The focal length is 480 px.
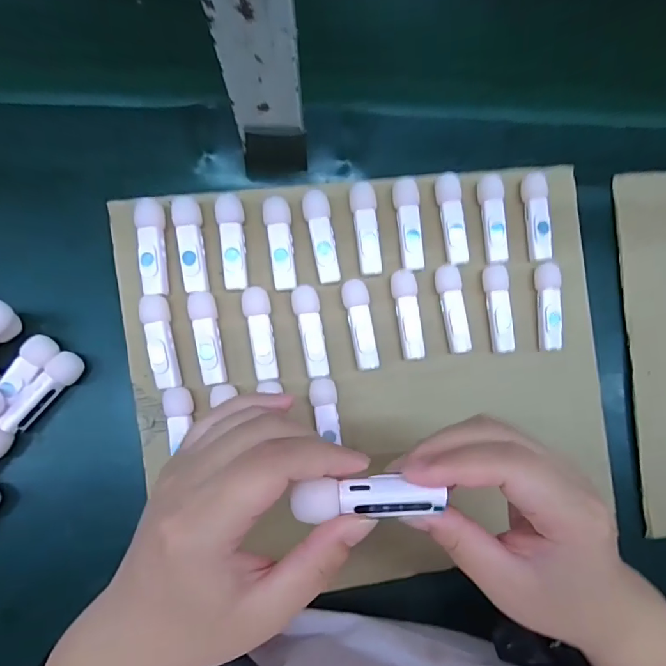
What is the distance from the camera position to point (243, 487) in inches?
6.72

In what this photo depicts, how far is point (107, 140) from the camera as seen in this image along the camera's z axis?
380 millimetres

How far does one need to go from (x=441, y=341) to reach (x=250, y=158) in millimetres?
187

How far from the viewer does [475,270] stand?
14.56 inches

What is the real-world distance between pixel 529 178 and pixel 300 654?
0.367 m

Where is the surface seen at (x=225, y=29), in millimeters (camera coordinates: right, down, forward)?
(-48, -140, 259)

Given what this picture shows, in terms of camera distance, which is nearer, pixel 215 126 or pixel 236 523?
pixel 236 523

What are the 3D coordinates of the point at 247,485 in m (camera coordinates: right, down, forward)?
(-0.030, 0.056, 0.172)

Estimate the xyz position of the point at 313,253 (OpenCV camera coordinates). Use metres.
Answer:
(-0.011, -0.054, 0.360)

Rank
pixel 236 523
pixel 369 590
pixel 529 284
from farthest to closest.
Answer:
pixel 529 284 > pixel 369 590 > pixel 236 523

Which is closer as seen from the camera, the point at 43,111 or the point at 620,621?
the point at 620,621

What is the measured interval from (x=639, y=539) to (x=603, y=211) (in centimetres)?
26.5

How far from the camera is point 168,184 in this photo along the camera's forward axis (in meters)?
0.377

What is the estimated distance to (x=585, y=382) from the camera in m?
0.362

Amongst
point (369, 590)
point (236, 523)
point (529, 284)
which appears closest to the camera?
point (236, 523)

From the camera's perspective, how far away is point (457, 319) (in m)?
0.352

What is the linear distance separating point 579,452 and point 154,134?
393mm

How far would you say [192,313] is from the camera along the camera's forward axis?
1.142 ft

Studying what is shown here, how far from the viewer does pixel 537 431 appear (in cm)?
35.3

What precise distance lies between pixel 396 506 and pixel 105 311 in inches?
10.43

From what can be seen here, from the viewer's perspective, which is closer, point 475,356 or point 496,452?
point 496,452

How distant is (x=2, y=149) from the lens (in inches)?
14.82

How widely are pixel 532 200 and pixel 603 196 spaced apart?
0.235 ft
